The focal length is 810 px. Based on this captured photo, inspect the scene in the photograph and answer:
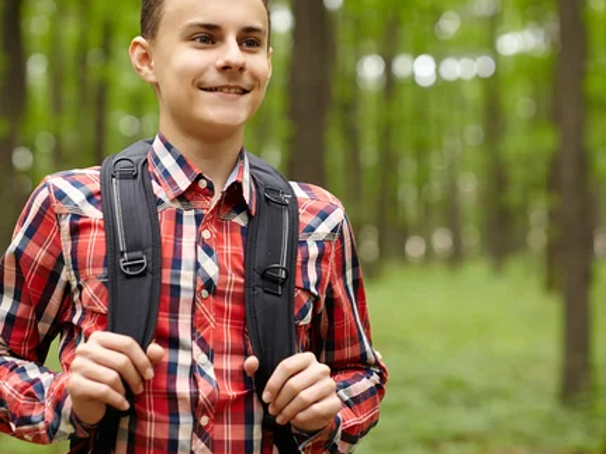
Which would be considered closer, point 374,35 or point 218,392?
point 218,392

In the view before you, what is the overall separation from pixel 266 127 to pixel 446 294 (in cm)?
1091

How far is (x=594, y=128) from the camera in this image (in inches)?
902

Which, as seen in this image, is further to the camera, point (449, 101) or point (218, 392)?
point (449, 101)

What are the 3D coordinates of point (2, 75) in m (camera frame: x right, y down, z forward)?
(-6.65, -3.36, 18.08)

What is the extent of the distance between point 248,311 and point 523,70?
15266mm

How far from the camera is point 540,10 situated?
60.3 feet

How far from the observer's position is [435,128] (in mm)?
33794

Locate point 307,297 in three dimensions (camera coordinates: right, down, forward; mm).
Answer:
(10, 164, 1904)

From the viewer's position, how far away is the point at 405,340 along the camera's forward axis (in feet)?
52.8

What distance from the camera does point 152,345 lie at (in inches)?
63.6

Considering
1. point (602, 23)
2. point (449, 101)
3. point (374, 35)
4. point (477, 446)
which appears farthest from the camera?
point (449, 101)

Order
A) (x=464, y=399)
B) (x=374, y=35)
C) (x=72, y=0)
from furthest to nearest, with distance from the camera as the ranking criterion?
1. (x=374, y=35)
2. (x=72, y=0)
3. (x=464, y=399)

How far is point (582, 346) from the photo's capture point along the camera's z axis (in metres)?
10.8

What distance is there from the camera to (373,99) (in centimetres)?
4022

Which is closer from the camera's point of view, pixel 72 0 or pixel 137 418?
pixel 137 418

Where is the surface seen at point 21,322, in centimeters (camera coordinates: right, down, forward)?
(-63, 21, 184)

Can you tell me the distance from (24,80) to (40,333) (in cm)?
1638

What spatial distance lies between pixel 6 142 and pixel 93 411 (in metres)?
16.8

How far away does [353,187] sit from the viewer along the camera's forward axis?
92.0 ft

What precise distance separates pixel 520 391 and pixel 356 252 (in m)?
10.5

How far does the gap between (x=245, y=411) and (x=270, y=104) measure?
29199 millimetres

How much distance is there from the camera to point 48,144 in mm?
37110
